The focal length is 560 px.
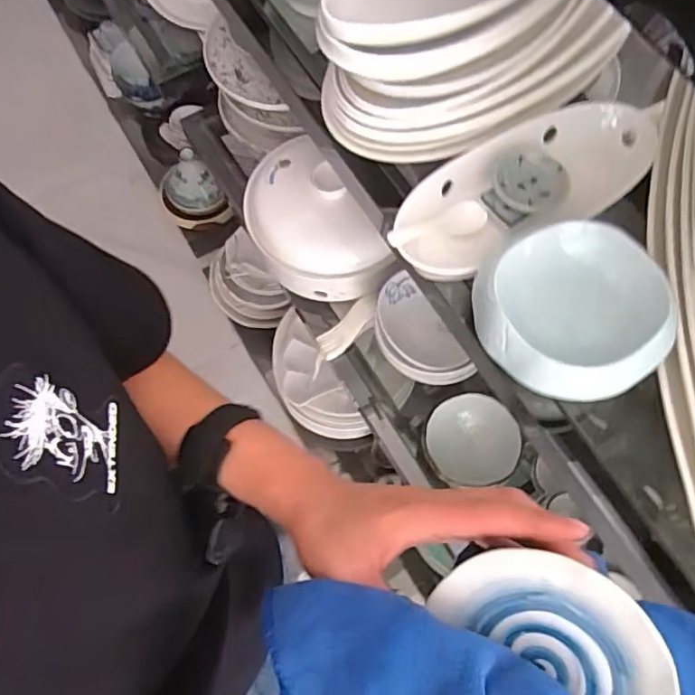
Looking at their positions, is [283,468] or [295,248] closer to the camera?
[283,468]

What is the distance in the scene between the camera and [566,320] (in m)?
0.544

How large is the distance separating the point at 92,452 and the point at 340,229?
28.69 inches

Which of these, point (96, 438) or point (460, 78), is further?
point (460, 78)

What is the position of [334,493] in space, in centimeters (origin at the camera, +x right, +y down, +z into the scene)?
(-0.7, 8.6, 32.5)

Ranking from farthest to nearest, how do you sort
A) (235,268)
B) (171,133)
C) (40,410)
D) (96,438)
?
(171,133), (235,268), (96,438), (40,410)

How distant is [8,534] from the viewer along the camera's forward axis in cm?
21.1

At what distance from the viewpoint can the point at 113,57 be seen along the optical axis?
75.61 inches

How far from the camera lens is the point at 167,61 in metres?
1.382

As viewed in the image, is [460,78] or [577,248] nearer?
[577,248]

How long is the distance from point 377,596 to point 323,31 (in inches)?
21.32

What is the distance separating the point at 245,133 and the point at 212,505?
2.980 ft

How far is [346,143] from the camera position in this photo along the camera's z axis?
2.239ft

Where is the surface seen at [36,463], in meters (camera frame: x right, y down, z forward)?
(-0.126, 0.048, 0.231)

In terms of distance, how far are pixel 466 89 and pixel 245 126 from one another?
0.601 m

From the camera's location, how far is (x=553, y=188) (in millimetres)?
646

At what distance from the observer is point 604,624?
0.247m

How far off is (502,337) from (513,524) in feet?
0.985

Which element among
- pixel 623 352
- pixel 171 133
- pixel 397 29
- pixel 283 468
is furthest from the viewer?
pixel 171 133

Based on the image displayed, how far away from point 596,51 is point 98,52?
6.261ft

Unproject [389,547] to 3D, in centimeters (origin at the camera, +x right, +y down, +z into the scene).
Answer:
(2.2, 10.7, 29.3)

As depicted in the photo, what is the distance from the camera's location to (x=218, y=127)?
133.2 centimetres

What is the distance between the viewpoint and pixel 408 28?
572 mm
